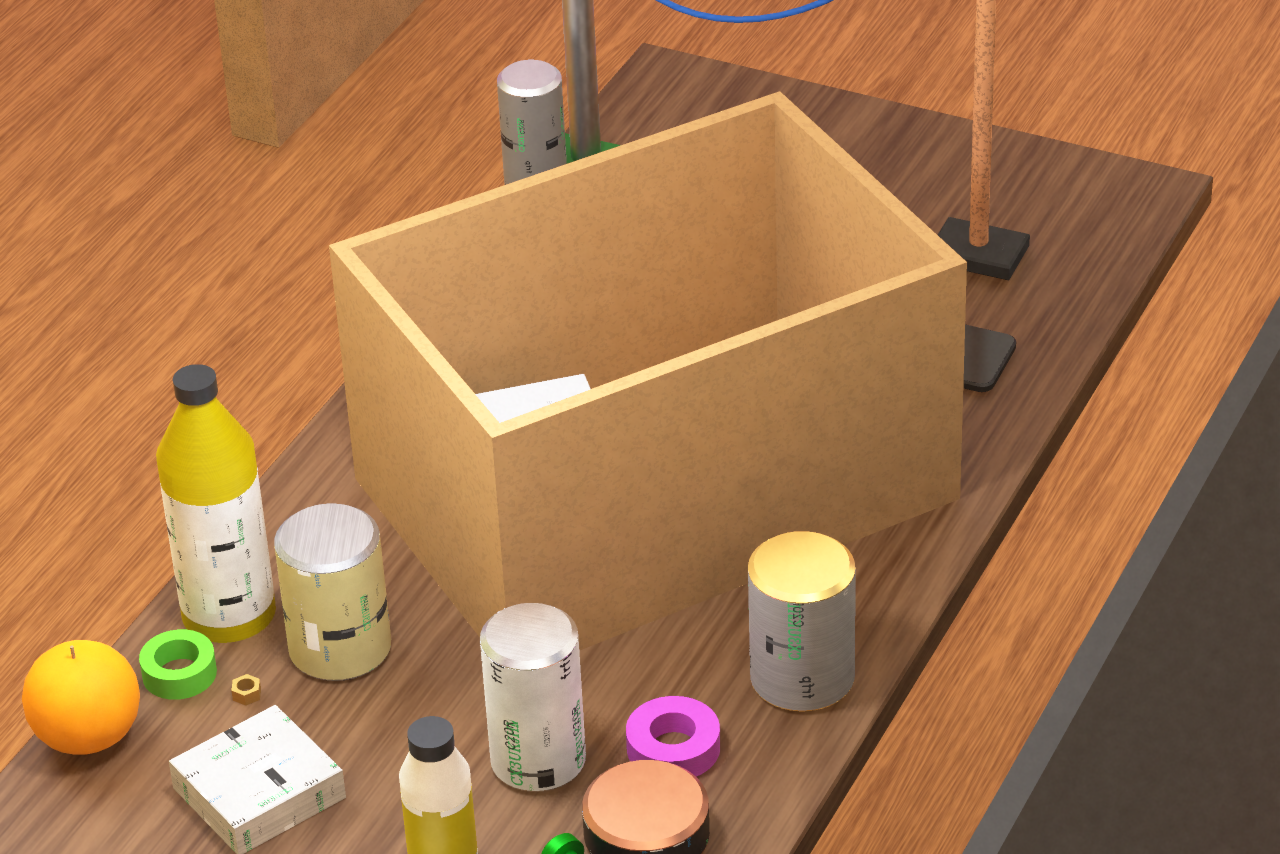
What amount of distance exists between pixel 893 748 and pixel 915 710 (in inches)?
2.44

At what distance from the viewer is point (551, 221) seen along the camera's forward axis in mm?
2593

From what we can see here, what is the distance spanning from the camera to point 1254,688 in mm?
2798

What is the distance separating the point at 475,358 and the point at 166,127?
79.37 inches

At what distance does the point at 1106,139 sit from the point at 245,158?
111.0 cm

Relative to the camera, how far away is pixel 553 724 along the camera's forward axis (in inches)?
92.19

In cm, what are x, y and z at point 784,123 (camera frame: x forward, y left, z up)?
(263.5, -11.0, 23.0)

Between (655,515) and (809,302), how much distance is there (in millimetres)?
319

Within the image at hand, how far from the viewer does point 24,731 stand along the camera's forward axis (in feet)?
12.03

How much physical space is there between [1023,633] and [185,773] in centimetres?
154.2

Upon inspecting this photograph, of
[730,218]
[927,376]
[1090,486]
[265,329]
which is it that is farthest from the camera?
[265,329]

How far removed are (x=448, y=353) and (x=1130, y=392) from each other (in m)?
1.60

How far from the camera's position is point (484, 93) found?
4.59 m

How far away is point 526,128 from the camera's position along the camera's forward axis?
2841mm

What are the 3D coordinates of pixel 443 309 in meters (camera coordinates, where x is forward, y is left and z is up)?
(2.587, 0.146, 0.088)

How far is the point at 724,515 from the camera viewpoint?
8.171 feet

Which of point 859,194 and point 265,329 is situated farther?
point 265,329

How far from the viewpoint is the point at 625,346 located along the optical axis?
2701mm

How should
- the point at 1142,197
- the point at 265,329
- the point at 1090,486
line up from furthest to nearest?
the point at 265,329, the point at 1090,486, the point at 1142,197

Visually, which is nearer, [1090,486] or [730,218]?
[730,218]

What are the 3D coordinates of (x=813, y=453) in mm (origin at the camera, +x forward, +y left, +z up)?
(2501, -125, -19)

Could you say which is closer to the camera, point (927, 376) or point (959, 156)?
point (927, 376)

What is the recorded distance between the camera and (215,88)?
4.62 metres
